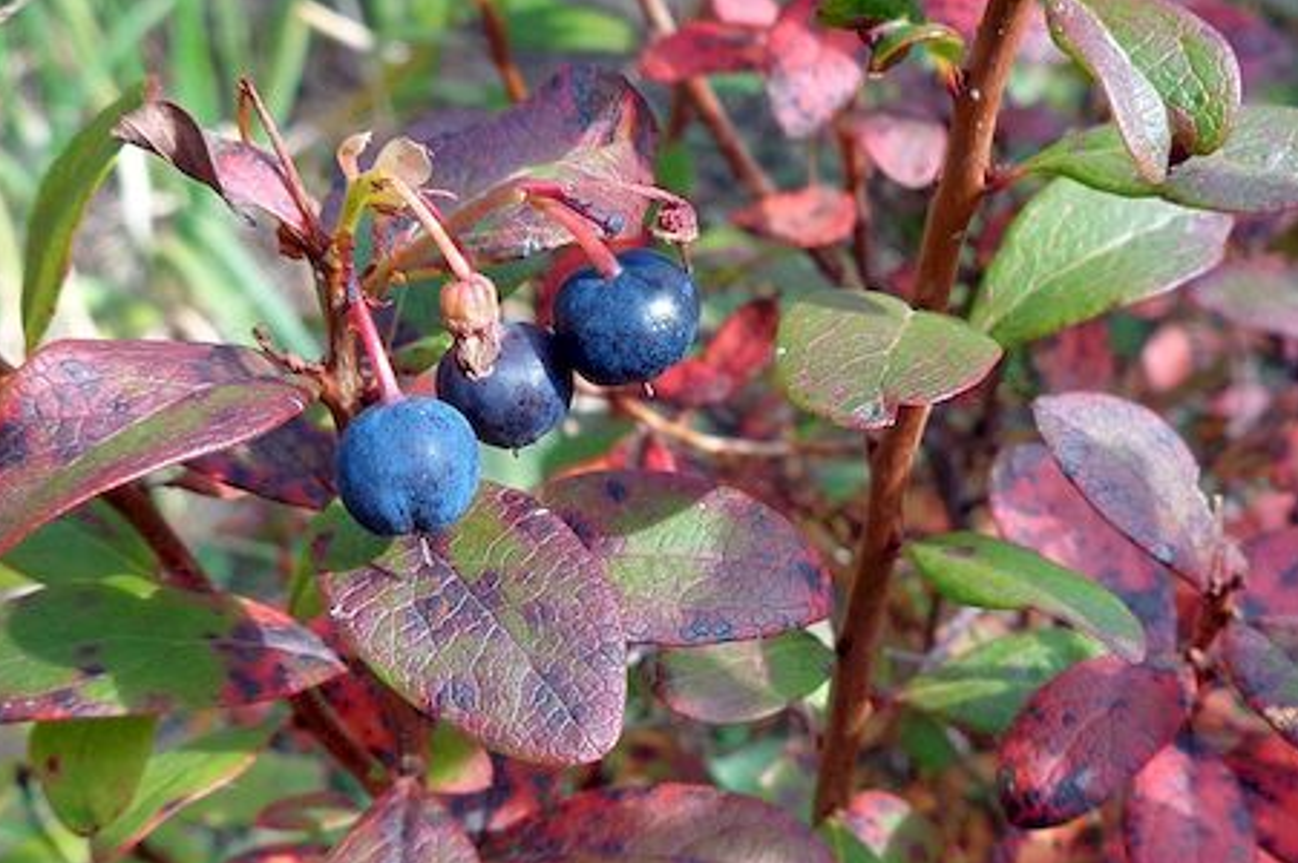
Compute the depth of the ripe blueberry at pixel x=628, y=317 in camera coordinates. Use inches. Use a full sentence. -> The distance from the camera to the ripe blueberry at pixel x=628, y=317 is 5.7in.
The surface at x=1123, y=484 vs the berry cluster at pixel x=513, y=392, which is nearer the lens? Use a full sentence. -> Checking the surface at x=1123, y=484 against the berry cluster at pixel x=513, y=392, the one with less depth is the berry cluster at pixel x=513, y=392.
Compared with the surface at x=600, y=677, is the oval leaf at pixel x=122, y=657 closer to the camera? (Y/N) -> N
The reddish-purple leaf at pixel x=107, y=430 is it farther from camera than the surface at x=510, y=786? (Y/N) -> N
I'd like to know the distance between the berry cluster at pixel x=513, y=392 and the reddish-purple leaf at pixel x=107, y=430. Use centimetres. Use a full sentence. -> distance from the berry cluster at pixel x=513, y=392 to the reddish-purple leaf at pixel x=107, y=430 is roughly 2.3cm
